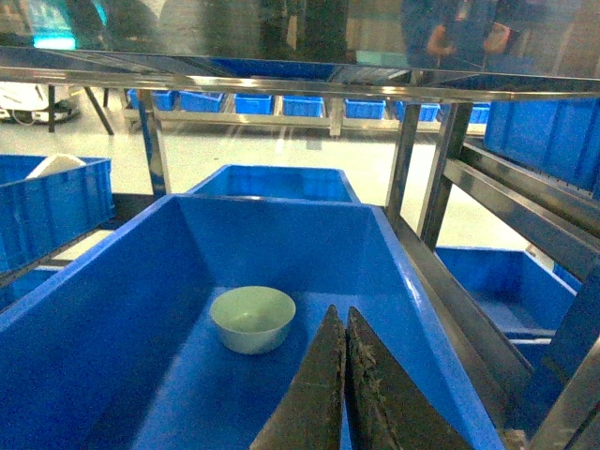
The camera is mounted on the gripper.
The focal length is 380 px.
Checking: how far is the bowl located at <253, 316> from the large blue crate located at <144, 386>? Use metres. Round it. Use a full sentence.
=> Measured point to point, the bowl located at <253, 316> and the large blue crate located at <144, 386> are 0.18 m apart.
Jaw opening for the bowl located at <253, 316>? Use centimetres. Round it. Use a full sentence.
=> The true width of the bowl located at <253, 316> is 11 cm.
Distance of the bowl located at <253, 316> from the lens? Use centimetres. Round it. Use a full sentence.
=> From where the picture was taken, the bowl located at <253, 316> is about 58 cm away.
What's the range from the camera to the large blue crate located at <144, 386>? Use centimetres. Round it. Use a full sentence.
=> From where the picture was taken, the large blue crate located at <144, 386> is about 44 cm away.
